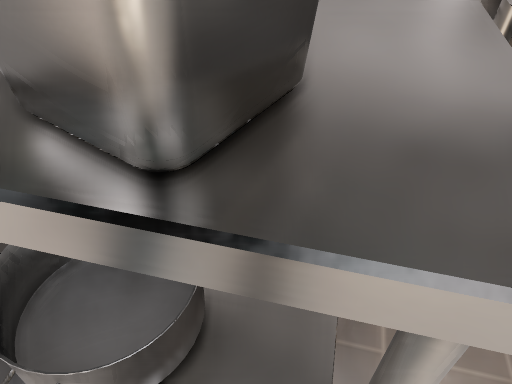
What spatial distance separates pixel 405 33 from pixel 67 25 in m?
0.282

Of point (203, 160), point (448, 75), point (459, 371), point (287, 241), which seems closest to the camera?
point (287, 241)

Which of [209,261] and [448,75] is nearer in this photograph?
[209,261]

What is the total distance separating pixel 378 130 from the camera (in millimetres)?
211

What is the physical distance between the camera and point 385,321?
0.525 ft

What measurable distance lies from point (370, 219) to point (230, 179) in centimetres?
6.4

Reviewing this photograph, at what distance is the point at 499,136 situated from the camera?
0.210 meters

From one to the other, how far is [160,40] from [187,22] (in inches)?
0.48

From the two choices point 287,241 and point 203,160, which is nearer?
point 287,241

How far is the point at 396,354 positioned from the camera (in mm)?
253

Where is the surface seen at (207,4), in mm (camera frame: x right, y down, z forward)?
(-18, -68, 139)

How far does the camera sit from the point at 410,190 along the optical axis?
6.86 inches

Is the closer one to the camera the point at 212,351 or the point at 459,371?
the point at 212,351

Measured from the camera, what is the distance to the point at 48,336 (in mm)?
846

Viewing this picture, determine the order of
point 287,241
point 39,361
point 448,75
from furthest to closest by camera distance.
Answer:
point 39,361
point 448,75
point 287,241

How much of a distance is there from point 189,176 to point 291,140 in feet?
0.193

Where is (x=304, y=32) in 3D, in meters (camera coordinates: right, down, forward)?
(0.027, -0.090, 0.216)

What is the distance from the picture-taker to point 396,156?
0.635 feet

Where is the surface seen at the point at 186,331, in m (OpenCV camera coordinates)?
(-0.140, 0.281, 0.771)

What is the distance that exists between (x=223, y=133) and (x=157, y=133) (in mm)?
42

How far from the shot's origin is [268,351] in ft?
2.737

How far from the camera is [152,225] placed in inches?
6.21

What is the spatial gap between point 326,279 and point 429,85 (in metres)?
0.171
